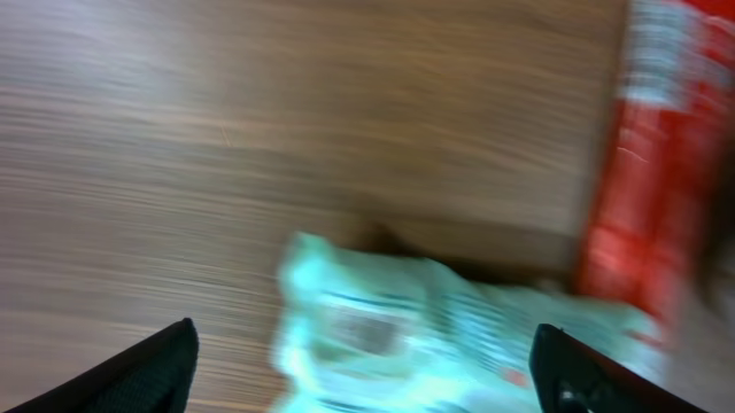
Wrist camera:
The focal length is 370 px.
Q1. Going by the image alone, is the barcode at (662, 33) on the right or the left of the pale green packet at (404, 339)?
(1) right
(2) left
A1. 1

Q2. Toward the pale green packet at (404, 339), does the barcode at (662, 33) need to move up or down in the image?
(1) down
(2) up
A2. 1

